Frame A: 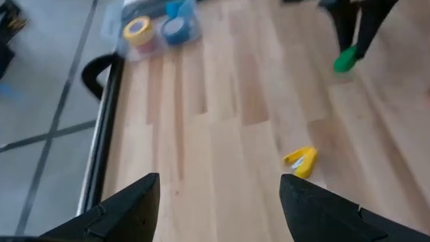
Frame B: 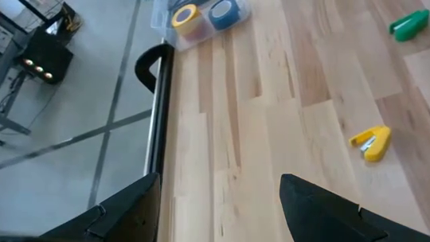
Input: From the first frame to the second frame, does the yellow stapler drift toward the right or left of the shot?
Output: right
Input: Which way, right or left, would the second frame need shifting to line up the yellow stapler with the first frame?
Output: left
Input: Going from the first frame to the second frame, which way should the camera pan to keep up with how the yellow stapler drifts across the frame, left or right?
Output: right
